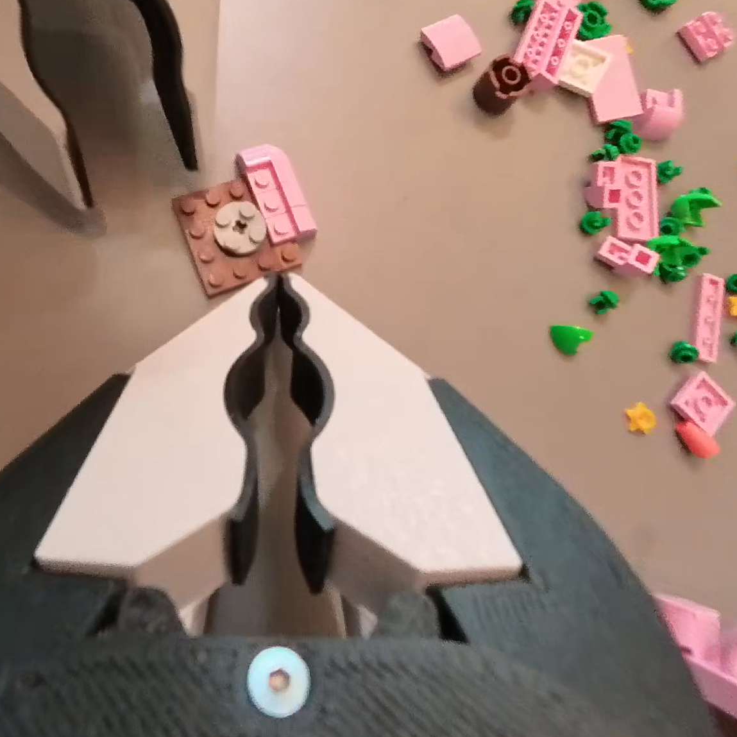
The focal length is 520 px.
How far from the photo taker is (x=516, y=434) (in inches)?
7.13

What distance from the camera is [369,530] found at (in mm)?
71

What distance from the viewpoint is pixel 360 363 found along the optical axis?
0.10m

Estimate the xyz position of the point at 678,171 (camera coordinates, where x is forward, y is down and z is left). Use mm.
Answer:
(203, -73, -109)

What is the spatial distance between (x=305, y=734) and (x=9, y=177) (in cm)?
15.9

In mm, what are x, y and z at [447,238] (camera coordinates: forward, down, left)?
(179, -45, -25)

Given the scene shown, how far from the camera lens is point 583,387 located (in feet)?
0.63

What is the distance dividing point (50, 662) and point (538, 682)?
4.8 centimetres

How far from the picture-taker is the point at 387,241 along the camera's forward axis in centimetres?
17.2

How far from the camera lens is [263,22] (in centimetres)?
16.3

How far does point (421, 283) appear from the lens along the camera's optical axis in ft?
0.57

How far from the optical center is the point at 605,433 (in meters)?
0.19

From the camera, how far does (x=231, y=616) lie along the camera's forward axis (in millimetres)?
147

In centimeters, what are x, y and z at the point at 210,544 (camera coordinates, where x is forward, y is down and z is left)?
(6.8, 2.3, 2.1)
